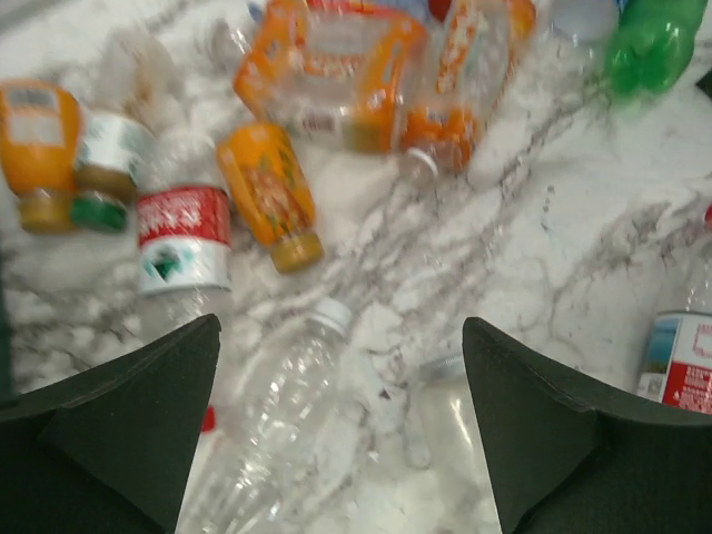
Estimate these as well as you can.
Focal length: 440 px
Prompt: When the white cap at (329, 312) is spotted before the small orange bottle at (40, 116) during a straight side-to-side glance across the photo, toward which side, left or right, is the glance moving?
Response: left

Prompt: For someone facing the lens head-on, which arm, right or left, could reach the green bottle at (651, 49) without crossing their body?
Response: left

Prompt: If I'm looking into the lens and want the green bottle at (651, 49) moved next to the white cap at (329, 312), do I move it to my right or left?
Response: right

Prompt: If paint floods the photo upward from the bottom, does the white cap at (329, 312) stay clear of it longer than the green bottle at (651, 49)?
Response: no

